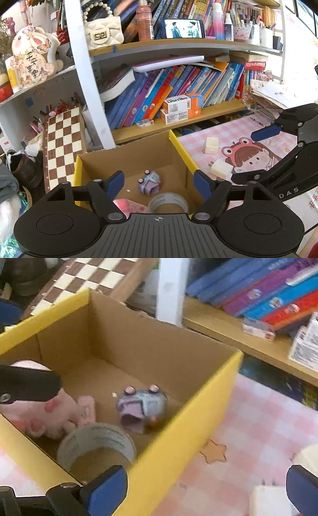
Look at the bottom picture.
In terms of depth, which comes first from the camera: the purple toy car located at [142, 405] or the pink plush located at [44, 411]? Answer: The pink plush is the nearer one.
Give the 3D distance separating the purple toy car located at [142, 405] and point [232, 318]. Answer: Best guess: 10.2 inches.
Relative to the white plug block located at [270, 511], how far back does point [232, 318] sit? Answer: Depth difference is 9.5 inches.
How far away from the viewer does point [57, 411] sit? Answer: That's 12.4 inches.
Could you work out the distance between the white plug block located at [270, 511] and point [57, 411]? Answer: About 9.7 inches.
what is distance of point [124, 335] to the camera Answer: 16.2 inches or so.
How far does point [229, 391] lie from the point of view of this shot? Answer: Its depth is about 13.6 inches.
